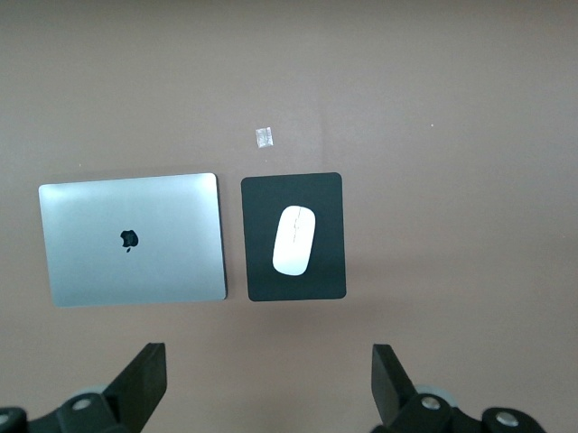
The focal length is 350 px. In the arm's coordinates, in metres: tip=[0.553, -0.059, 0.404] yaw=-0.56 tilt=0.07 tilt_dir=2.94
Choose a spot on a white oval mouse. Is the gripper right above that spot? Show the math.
White oval mouse: at (294, 241)
Spot straight below the gripper: (303, 231)
Offset right in the image ≈ -0.014 m
Offset up in the image ≈ -0.016 m
Image right, in the arm's axes = (cos(yaw), sin(yaw)) = (cos(-0.56), sin(-0.56)) = (0.847, -0.531)
Image up, in the arm's axes = (-sin(yaw), cos(yaw)) = (0.531, 0.847)
Move = offset right × image right + offset up × image up = -0.014 × (0.847, -0.531) + (-0.016) × (0.531, 0.847) = (-0.020, -0.006) m
Target = tip + move = (0.553, -0.059) + (-0.020, -0.006) = (0.533, -0.065) m
Distance to move = √((-0.020)² + (-0.006)²) = 0.021 m
Lined up (within 0.02 m)? 0.021 ≥ 0.02, so no
